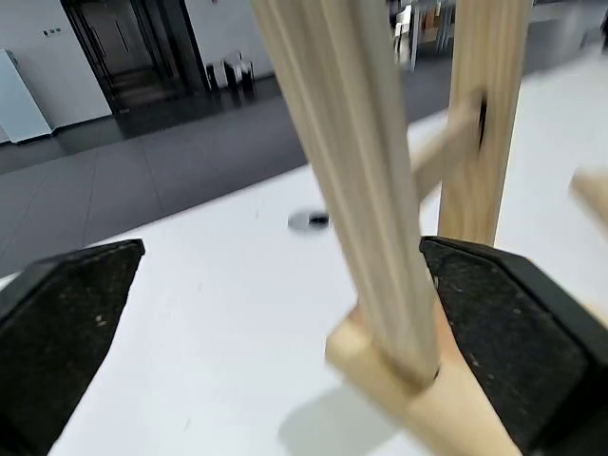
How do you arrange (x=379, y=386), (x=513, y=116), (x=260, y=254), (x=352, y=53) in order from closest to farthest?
(x=352, y=53) → (x=513, y=116) → (x=379, y=386) → (x=260, y=254)

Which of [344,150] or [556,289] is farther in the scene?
[344,150]

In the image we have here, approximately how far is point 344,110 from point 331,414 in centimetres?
19.4

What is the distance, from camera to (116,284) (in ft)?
0.271

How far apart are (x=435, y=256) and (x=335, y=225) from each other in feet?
0.140

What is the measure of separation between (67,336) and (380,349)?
16.3 cm

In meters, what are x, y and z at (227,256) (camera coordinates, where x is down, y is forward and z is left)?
(0.020, 0.340, 0.088)

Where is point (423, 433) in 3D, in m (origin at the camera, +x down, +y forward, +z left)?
(0.115, 0.171, -0.072)

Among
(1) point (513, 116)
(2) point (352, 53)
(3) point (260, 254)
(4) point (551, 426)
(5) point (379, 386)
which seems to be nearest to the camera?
(4) point (551, 426)

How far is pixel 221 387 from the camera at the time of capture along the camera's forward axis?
219 millimetres

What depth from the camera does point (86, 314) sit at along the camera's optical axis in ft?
0.235

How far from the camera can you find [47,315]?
0.060 metres

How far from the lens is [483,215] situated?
0.161 meters

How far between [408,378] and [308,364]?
0.081m

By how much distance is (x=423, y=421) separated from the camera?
0.167m

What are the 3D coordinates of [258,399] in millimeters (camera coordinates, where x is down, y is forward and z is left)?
(116, 209, 31)

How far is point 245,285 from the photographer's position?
30.0 cm

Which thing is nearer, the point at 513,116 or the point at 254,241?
the point at 513,116

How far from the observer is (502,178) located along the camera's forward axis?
0.146m

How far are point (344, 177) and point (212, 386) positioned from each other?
0.200 metres

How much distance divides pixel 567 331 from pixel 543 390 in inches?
0.51

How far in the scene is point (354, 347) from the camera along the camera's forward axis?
7.37 inches

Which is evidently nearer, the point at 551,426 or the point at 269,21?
the point at 551,426
